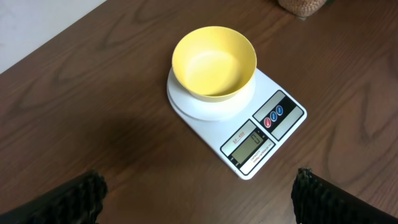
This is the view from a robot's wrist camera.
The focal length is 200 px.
Input: Which would the camera see as farther away: the bowl at (187, 57) or the spot at pixel (282, 32)?
Output: spot at pixel (282, 32)
Input: Report the depth value at the spot at pixel (255, 136). [metres]
Output: 0.307
Input: Checking: how far is the spot at pixel (90, 168) from my camera right now? [metres]
Output: 0.320
Input: Need depth of the spot at pixel (62, 161) from the camera. [metres]
Output: 0.326
Input: Which has the larger depth value, the scale at (214, 133) or the spot at pixel (301, 205)?
Output: scale at (214, 133)
